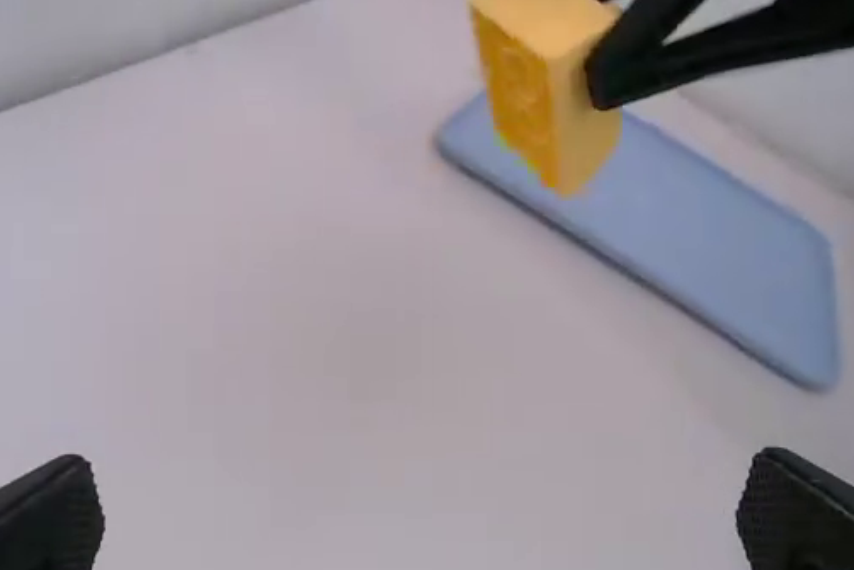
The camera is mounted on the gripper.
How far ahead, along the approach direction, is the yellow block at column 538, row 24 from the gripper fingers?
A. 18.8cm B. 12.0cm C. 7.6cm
C. 7.6cm
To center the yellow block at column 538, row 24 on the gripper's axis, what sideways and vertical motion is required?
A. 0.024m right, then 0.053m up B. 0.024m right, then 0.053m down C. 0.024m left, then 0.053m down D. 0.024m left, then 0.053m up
A. 0.024m right, then 0.053m up
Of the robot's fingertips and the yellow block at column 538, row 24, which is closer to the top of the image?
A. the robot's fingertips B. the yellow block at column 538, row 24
B. the yellow block at column 538, row 24
